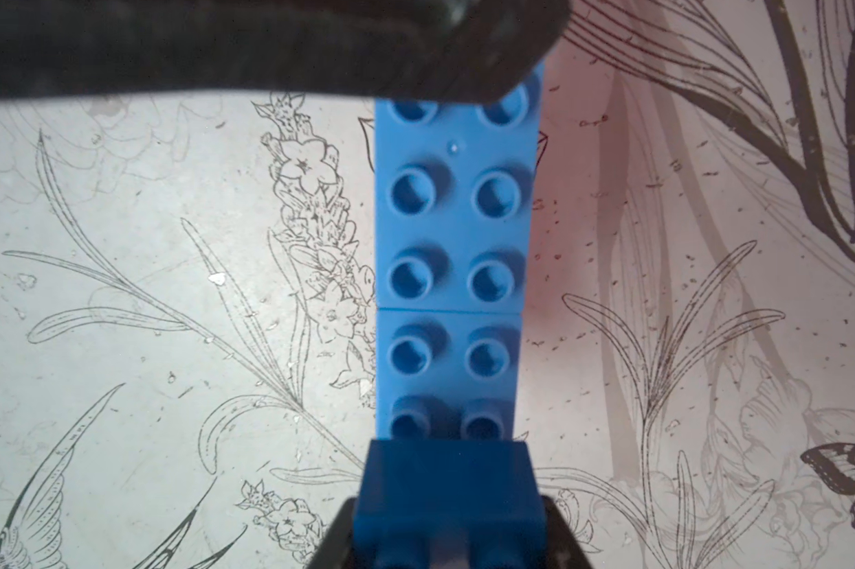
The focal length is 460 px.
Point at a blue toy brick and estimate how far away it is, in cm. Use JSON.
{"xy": [447, 357], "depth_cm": 9.8}
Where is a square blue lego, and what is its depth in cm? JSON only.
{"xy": [451, 511], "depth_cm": 7.7}
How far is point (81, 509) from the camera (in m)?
0.205
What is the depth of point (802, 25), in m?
0.154
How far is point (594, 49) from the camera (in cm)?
15.6
